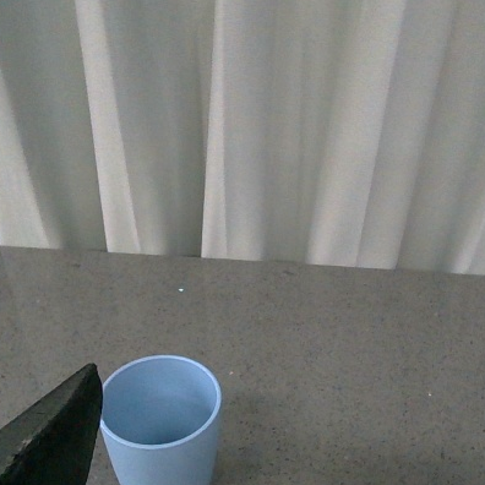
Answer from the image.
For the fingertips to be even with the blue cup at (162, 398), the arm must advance 7.5in.
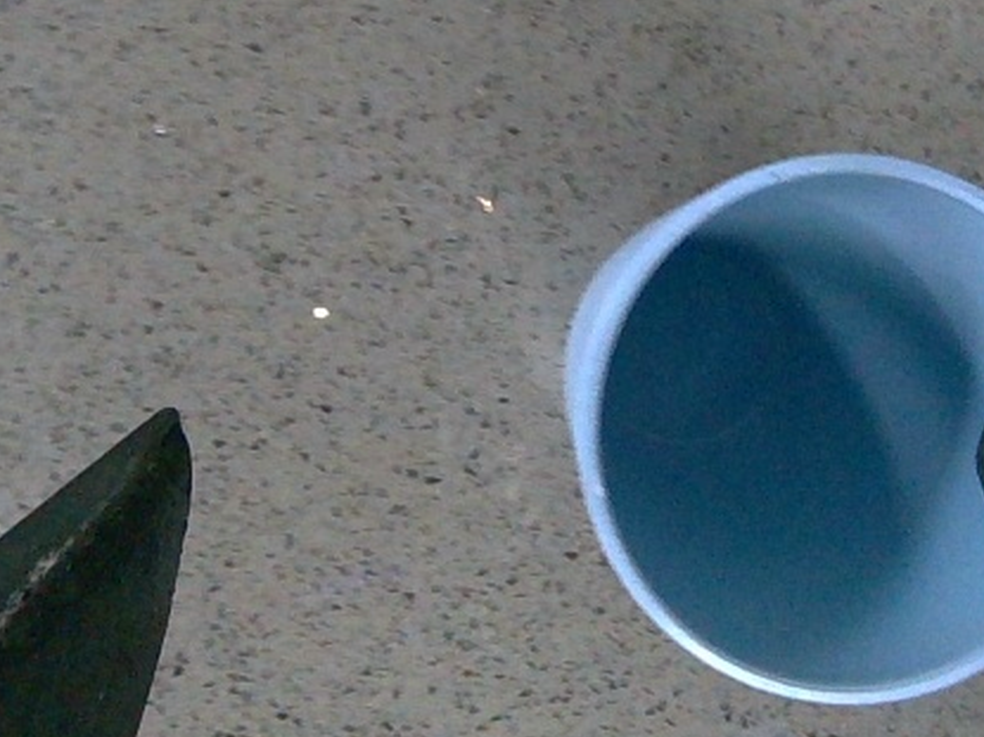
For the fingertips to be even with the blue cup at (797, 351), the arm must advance 4.4in.
